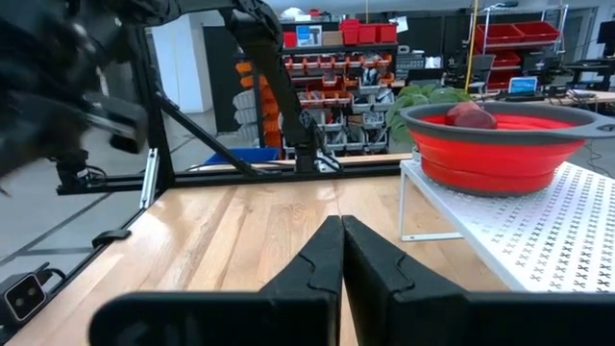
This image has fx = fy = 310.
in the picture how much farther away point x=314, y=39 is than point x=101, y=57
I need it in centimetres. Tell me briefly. 200.4 cm farther.
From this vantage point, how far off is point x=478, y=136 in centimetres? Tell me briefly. Maybe 28.9 cm.
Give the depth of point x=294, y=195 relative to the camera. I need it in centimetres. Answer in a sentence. It's roughly 71.3 cm from the lens.
